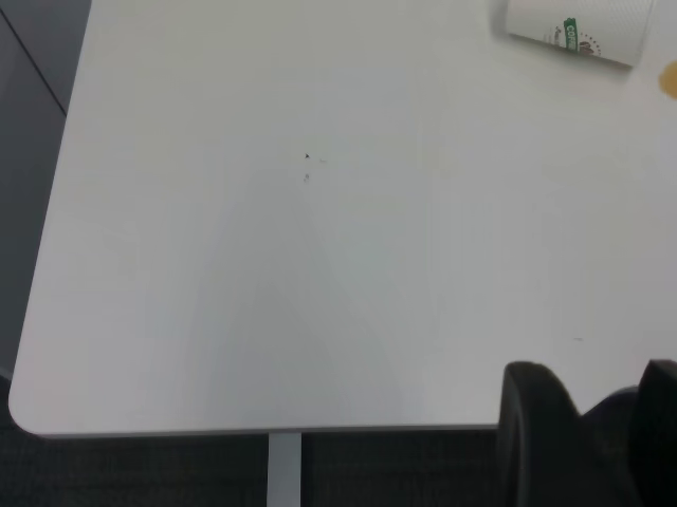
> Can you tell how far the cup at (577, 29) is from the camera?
The cup at (577, 29) sits 581 millimeters from the camera.
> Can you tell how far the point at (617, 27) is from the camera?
The point at (617, 27) sits 567 millimeters from the camera.
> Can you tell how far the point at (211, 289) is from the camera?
The point at (211, 289) sits 518 millimeters from the camera.
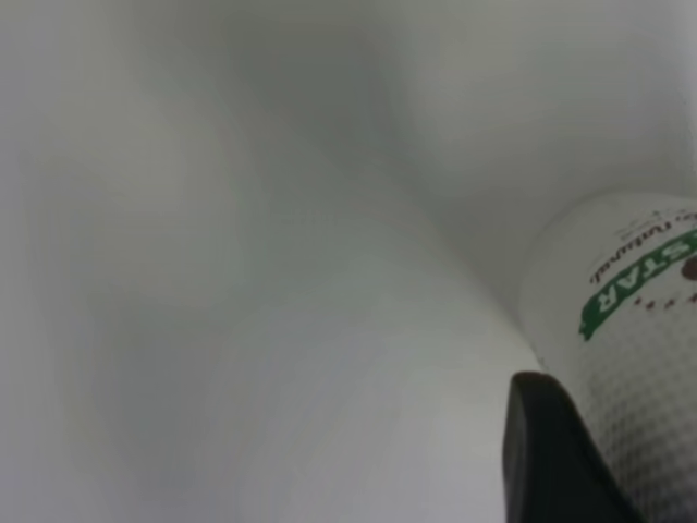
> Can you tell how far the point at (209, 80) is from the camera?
The point at (209, 80) sits 181 millimeters from the camera.
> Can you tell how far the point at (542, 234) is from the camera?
The point at (542, 234) sits 199 millimeters from the camera.
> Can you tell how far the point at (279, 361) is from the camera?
The point at (279, 361) sits 207 millimeters from the camera.
